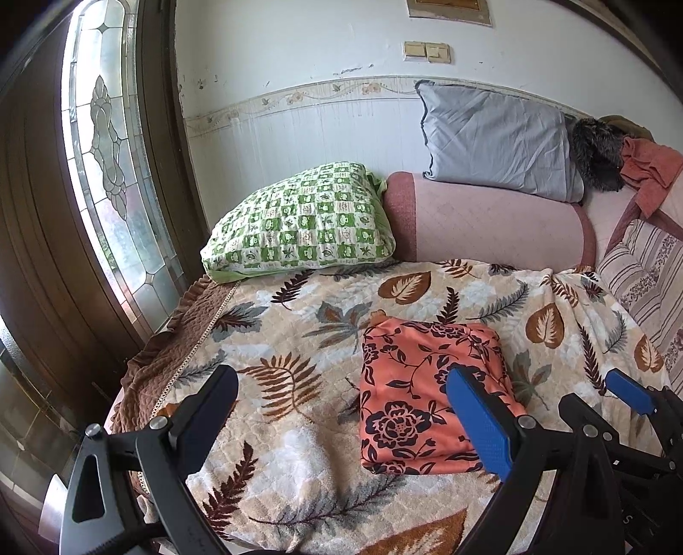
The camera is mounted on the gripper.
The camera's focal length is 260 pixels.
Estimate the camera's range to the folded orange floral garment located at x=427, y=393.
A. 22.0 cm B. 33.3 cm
B.

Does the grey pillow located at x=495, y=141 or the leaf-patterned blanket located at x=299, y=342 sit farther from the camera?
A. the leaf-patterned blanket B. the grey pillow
B.

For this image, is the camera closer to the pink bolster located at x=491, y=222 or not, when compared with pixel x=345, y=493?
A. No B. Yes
A.

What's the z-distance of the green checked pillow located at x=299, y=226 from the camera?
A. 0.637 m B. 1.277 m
A.

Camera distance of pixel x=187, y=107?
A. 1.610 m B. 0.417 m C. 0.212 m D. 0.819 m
D.

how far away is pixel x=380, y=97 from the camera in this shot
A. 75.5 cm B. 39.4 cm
A.

